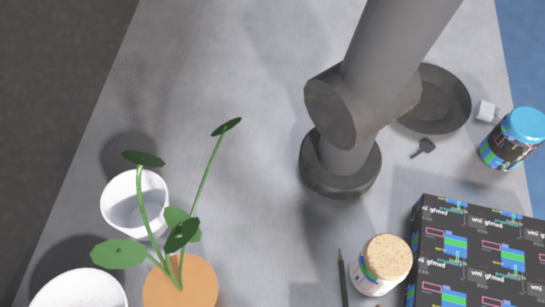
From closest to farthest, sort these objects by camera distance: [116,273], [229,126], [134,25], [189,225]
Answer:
[189,225] → [229,126] → [116,273] → [134,25]

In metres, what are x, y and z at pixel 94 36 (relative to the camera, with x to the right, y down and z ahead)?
(-0.299, -0.196, 0.714)

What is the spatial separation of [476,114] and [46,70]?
70.1cm

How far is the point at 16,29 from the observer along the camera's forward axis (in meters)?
0.519

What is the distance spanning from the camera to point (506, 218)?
60.7cm

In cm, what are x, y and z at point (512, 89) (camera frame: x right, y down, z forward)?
(98.3, -26.3, 173.9)

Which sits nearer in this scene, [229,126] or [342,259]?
[229,126]

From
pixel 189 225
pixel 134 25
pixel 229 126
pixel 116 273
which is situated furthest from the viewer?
pixel 134 25

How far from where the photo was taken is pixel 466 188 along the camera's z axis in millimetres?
690

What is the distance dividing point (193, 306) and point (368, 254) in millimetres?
222

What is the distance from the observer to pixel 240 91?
0.775m

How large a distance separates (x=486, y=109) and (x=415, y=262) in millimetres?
335

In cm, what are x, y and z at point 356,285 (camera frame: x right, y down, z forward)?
(11.7, 18.6, 59.6)

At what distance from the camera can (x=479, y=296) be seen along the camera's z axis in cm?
55.2

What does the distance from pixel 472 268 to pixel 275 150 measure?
340 millimetres

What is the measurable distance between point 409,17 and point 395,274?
307 mm

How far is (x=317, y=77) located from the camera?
50.8 centimetres

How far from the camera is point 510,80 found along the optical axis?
1762 millimetres

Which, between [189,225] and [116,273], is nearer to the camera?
[189,225]

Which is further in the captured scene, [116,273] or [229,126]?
[116,273]

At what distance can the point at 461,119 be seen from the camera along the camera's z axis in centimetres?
74.2

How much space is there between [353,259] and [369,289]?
6.5 cm

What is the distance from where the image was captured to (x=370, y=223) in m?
0.656
